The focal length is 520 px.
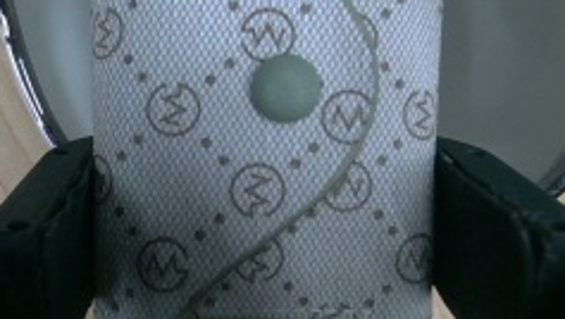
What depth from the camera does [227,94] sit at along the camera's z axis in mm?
75

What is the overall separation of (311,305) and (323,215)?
15 millimetres

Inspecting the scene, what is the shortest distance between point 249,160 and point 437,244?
0.118 ft

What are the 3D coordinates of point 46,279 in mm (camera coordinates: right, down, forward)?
(-30, 15, 63)

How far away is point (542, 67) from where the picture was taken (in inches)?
4.60

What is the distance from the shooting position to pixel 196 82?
0.244ft

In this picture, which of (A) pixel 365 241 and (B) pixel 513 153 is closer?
(A) pixel 365 241

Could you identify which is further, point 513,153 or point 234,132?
point 513,153

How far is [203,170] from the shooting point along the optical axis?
76 millimetres

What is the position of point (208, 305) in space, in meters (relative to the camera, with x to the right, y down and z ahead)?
(-0.012, 0.023, 0.081)

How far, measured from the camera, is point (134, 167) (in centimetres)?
7.5

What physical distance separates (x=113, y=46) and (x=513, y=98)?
0.092 metres

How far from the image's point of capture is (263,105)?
2.98 inches

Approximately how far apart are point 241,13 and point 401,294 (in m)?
0.050

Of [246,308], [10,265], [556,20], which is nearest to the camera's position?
[10,265]

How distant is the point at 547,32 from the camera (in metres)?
0.114

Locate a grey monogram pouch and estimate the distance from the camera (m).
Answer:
(263, 91), 0.075 m

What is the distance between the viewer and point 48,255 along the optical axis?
6.3 cm
